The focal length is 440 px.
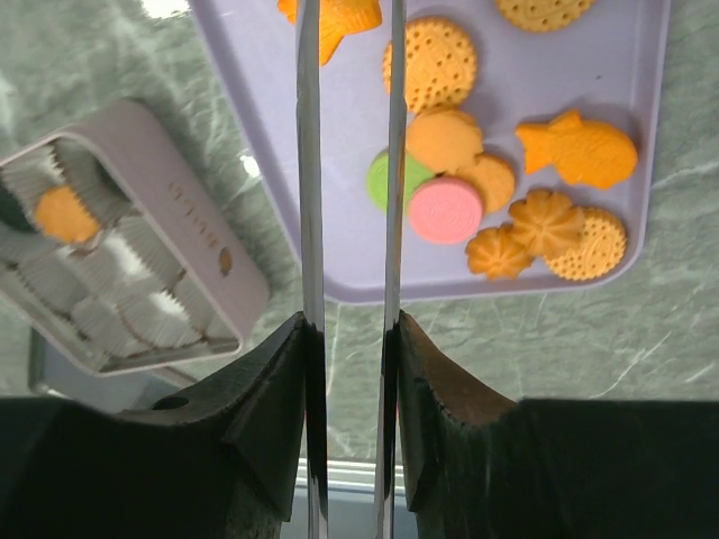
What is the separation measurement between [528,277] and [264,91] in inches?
8.07

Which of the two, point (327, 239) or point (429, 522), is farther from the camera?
point (327, 239)

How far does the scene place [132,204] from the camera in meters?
0.30

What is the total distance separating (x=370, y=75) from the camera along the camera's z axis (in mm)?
239

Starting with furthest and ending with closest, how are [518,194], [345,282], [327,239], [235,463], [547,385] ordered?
1. [547,385]
2. [345,282]
3. [327,239]
4. [518,194]
5. [235,463]

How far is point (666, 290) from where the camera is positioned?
289 millimetres

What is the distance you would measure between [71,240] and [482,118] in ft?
0.99

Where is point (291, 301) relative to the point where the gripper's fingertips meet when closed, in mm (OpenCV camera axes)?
(-57, 10, 215)

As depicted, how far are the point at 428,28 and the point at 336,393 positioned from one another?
0.33m

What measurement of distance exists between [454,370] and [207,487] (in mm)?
54

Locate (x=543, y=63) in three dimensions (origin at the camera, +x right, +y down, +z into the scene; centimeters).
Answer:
(8.8, -10.2, 21.9)

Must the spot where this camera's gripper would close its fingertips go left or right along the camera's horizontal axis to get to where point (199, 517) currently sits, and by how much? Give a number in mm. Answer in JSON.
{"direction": "left", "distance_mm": 17}

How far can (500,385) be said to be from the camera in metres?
0.38

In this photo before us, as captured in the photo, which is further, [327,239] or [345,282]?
[345,282]

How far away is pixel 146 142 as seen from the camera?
0.27 m

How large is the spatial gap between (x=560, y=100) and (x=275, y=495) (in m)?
0.23

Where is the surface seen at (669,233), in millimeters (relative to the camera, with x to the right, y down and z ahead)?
(183, -21, 265)

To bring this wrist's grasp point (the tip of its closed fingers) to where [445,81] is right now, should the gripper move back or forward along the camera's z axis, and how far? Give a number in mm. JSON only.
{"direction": "forward", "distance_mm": 73}

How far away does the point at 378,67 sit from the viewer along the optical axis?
0.774 ft

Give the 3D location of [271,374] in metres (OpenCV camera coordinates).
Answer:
(-0.020, 0.022, 0.092)

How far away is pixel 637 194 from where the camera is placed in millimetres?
245

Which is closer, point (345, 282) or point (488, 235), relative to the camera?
point (488, 235)

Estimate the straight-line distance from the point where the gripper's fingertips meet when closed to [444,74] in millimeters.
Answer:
142

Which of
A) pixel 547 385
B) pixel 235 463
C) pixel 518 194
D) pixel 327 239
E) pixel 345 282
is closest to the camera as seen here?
pixel 235 463

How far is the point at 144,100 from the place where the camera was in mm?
278

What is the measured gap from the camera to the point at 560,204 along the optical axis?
250mm

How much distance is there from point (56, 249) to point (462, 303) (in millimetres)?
319
